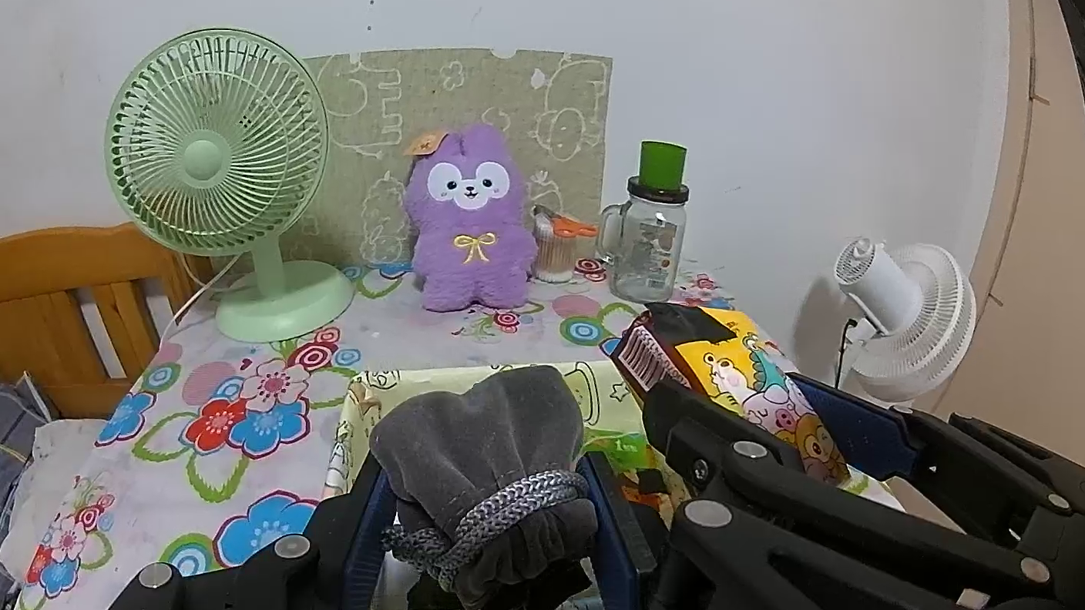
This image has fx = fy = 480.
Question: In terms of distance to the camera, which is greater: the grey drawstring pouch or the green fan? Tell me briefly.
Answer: Farther: the green fan

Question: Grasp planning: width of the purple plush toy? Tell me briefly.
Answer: 12.1 cm, roughly.

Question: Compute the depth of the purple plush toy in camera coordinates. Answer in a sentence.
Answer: I'd estimate 50.1 cm.

